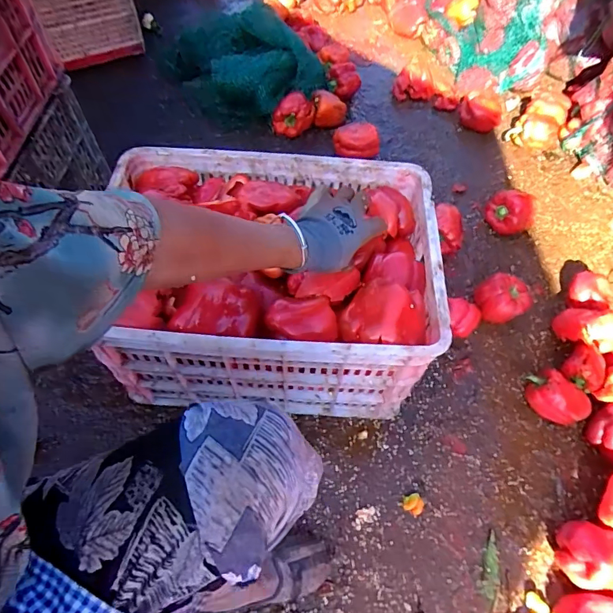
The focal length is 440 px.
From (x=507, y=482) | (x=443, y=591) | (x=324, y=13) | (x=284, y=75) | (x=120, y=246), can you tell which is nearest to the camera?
(x=120, y=246)

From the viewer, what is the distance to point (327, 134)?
120.1cm

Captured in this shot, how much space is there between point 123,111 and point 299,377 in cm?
112.5

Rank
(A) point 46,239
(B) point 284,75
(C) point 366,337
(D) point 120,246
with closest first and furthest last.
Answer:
(A) point 46,239
(D) point 120,246
(C) point 366,337
(B) point 284,75

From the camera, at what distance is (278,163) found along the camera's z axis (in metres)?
0.744

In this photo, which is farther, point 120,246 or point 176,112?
point 176,112

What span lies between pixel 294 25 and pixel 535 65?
752 mm

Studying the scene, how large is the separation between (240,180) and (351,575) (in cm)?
66.8

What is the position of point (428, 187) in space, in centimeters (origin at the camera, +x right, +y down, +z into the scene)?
(19.8, -19.3, 70.9)

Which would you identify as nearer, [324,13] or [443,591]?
[443,591]

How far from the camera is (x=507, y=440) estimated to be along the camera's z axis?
786mm

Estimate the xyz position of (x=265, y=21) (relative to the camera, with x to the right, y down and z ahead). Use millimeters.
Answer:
(-119, -835, 1277)

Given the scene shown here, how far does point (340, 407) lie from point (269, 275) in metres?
0.287

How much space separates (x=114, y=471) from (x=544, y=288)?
92.7 centimetres

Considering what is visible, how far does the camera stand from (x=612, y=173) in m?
1.092

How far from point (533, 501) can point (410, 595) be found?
0.861ft

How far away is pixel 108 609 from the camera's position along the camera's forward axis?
342mm

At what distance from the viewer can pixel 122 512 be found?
334 mm

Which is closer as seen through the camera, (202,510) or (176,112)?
(202,510)

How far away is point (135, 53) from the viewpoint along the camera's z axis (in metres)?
1.402

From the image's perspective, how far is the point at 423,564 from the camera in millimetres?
685

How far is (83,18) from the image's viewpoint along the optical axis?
1317mm

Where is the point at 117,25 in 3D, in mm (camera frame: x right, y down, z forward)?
(-578, -861, 1332)
